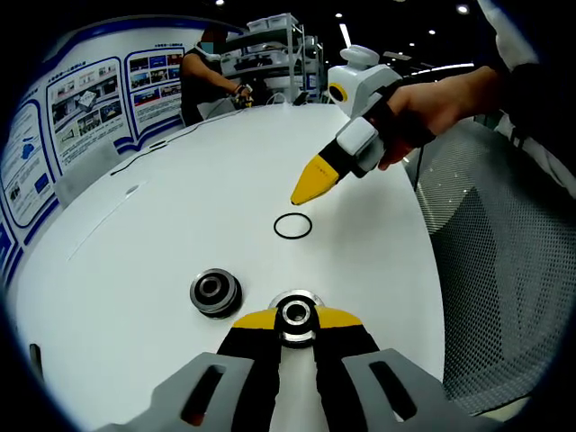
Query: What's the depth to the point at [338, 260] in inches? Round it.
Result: 7 inches.
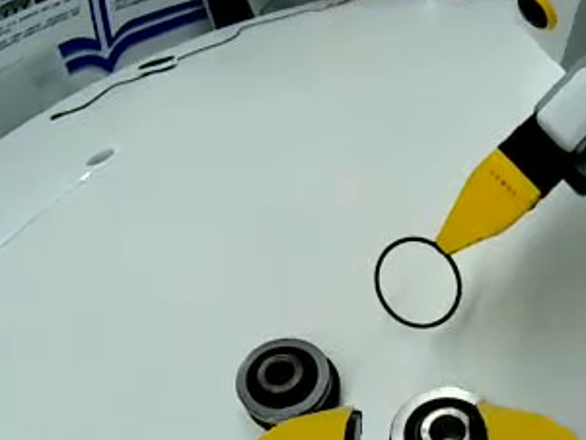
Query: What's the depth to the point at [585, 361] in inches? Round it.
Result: 6 inches.
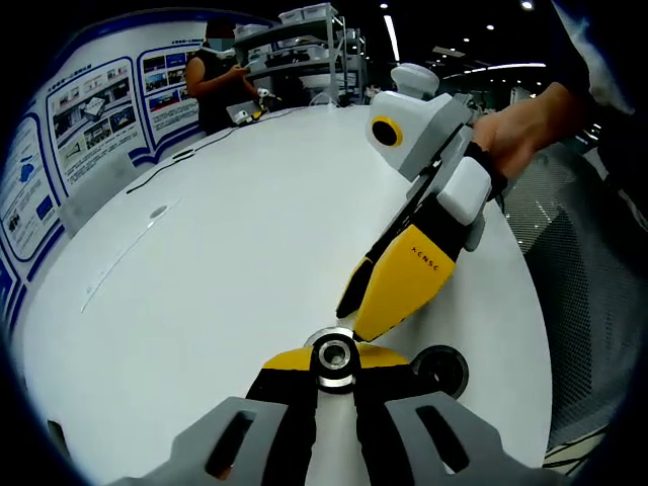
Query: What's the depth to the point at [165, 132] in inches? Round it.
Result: 57 inches.
